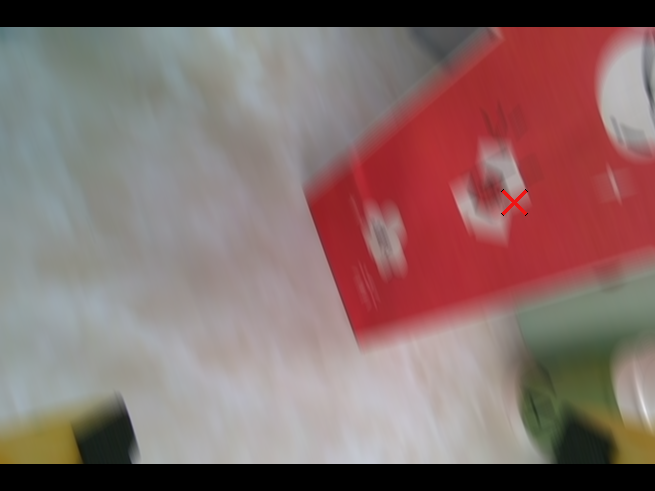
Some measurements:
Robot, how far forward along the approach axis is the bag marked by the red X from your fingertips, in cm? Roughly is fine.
12 cm.

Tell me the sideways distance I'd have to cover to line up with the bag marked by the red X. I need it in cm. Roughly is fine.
7 cm to the right.

